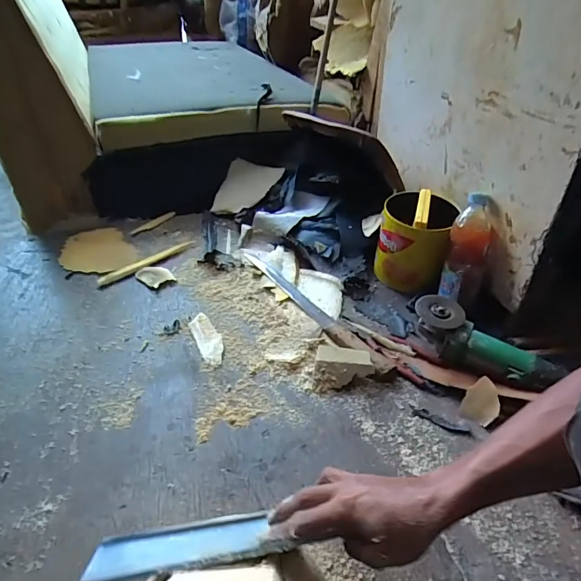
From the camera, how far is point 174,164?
111.6 cm

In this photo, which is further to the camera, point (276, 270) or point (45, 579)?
point (276, 270)

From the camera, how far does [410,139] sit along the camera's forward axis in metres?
0.975

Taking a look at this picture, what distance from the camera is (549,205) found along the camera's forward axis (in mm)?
643

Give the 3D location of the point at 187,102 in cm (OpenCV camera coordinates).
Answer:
(-31.8, -58.2, 132.1)

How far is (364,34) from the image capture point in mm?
1301

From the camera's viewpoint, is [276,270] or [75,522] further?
[276,270]

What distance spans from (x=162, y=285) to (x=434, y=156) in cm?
63.3

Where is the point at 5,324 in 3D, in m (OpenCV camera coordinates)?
(-0.529, 0.064, 0.793)

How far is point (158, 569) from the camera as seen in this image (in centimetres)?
37.3

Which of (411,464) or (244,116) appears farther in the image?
(244,116)

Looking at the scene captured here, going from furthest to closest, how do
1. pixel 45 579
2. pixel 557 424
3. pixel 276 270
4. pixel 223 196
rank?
1. pixel 223 196
2. pixel 276 270
3. pixel 45 579
4. pixel 557 424

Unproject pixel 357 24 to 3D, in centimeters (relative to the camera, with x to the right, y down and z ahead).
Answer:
(20.4, -81.5, 131.0)

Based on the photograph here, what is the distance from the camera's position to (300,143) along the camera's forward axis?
3.415 ft

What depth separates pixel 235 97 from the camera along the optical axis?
117.5cm

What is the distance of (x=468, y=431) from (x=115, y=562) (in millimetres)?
494

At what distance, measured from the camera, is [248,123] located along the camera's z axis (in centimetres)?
113.4

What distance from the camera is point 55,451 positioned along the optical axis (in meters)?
0.609

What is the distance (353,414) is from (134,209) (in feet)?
2.694

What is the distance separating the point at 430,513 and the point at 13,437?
1.909 ft

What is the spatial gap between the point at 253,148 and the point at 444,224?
0.559 metres

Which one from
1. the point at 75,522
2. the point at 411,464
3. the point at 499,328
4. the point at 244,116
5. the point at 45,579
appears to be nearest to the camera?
the point at 45,579

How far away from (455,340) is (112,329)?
605mm
